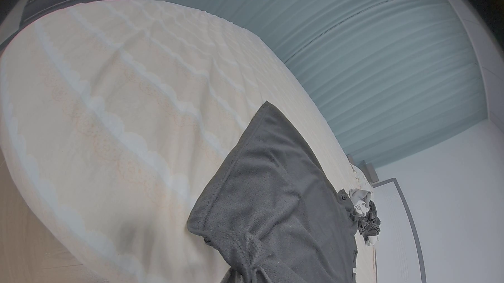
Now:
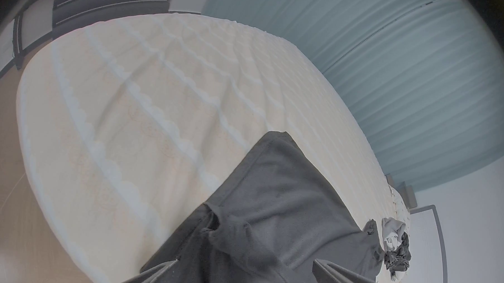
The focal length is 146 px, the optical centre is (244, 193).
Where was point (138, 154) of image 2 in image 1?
[139, 109]
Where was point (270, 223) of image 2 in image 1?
[266, 177]
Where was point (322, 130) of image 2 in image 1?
[290, 110]
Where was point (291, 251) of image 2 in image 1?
[287, 202]
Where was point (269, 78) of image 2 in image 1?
[242, 62]
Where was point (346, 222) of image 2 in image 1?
[321, 185]
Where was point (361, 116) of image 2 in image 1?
[321, 102]
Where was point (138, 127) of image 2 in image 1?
[137, 86]
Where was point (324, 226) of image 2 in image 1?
[306, 185]
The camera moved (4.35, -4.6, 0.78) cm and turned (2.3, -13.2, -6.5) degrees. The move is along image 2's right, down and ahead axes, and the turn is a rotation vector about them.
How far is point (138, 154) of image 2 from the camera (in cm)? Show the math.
Match in image 1: (139, 109)
Lens distortion: too large to triangulate
Depth by eye ≈ 12.4 cm
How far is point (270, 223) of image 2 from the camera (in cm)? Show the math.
Match in image 1: (266, 177)
Lens distortion: small
With the camera's turn undone = (266, 177) rotated by (-2.3, 13.2, 6.5) degrees = (304, 187)
Shift in y = 187 − 223 = -36 px
Pixels from centre = 187 − 193 = -6 px
Depth = (focal length × move down − pixels from centre × move ahead) / shift = (146 × (-4.6) − (-6) × 0.78) / (-36) = (-671.6 − (-4.68)) / (-36) = -666.92 / (-36) = 18.5 cm
